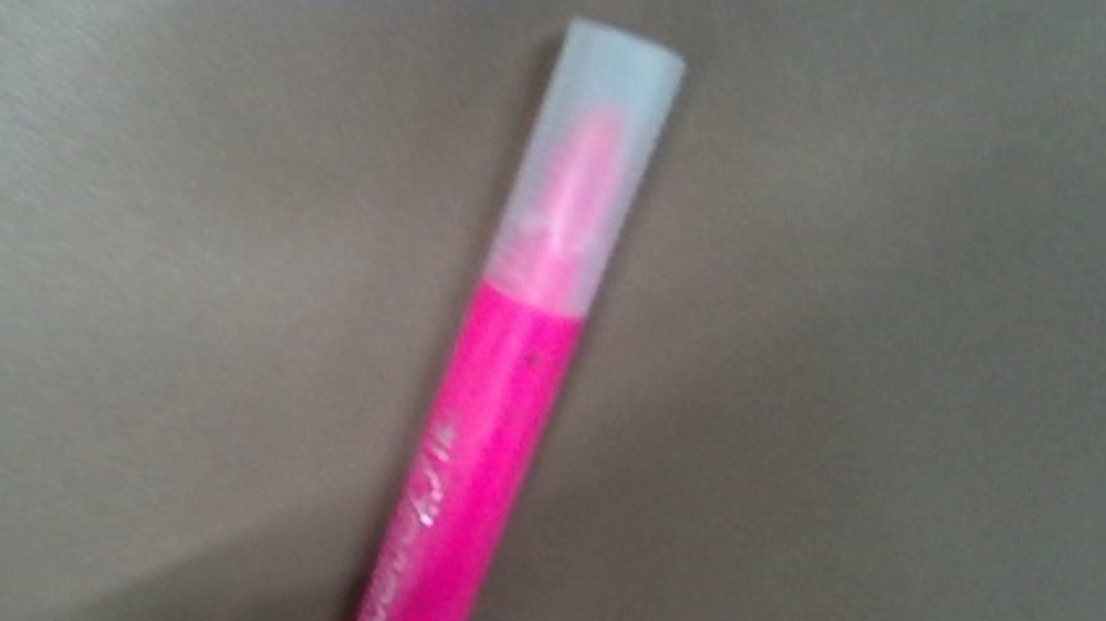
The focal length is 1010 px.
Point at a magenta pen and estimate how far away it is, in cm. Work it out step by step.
Position in the image: (611, 90)
Edge pixels: (424, 433), (524, 469)
Size in pixels = √((524 − 424)² + (469 − 433)²) = 106 px
Real size ≈ 1.5 cm
Distance from the camera = focal length × real size / size in pixels = 1010 × 1.5 / 106 = 14.3 cm
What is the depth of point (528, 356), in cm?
13.9
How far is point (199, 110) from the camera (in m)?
0.133
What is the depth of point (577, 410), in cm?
15.1
